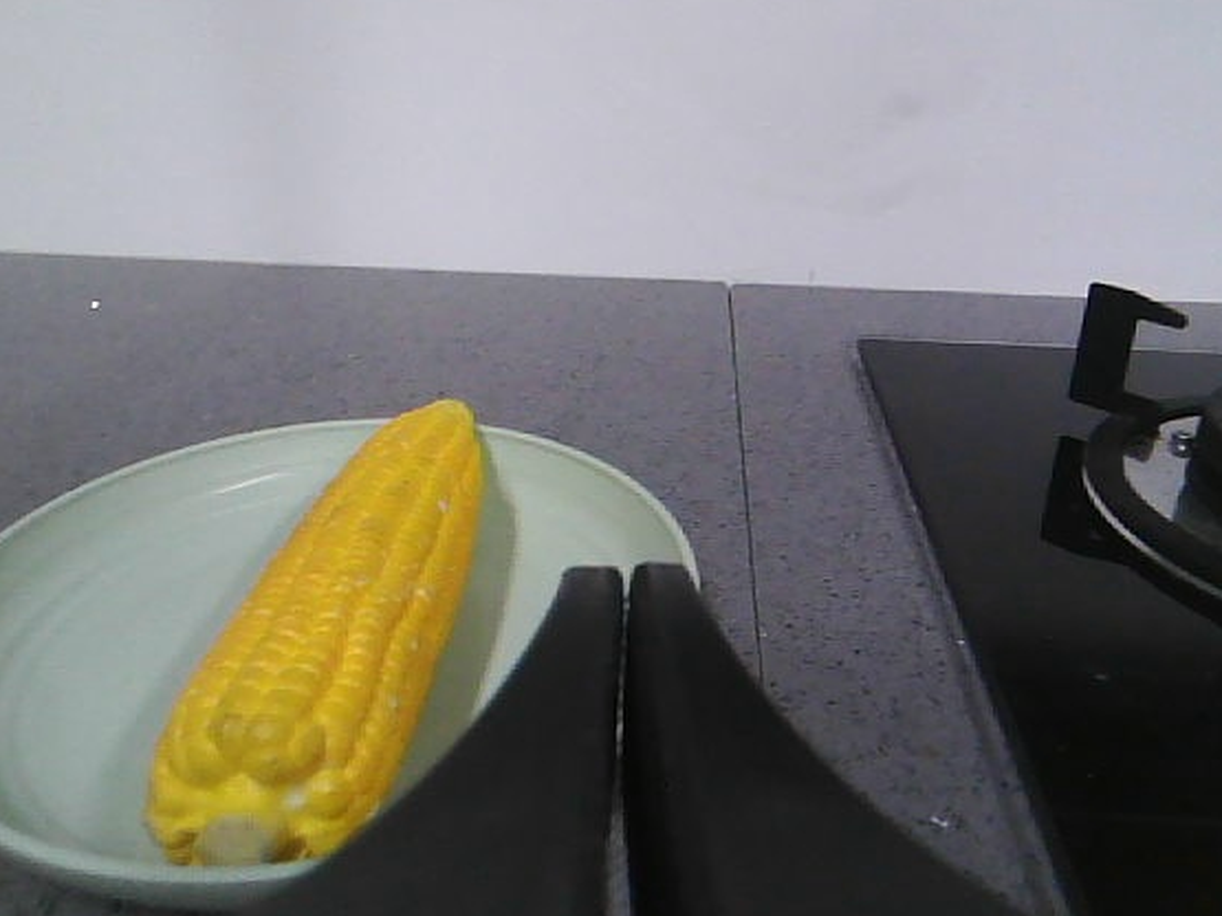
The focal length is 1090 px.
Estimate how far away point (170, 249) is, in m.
0.666
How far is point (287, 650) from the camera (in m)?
0.236
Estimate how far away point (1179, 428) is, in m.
0.438
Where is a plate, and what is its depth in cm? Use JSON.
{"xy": [69, 633], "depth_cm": 29.5}
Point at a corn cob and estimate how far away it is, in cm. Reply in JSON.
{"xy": [285, 743], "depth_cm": 21.7}
